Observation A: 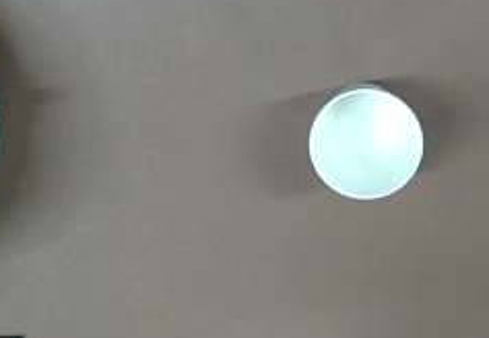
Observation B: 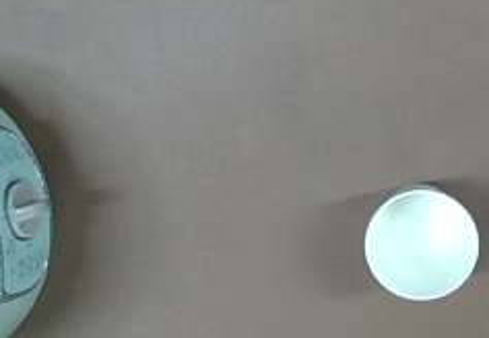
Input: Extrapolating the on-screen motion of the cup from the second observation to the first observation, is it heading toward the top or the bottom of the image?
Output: The top.
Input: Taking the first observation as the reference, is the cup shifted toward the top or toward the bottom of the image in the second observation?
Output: Toward the bottom.
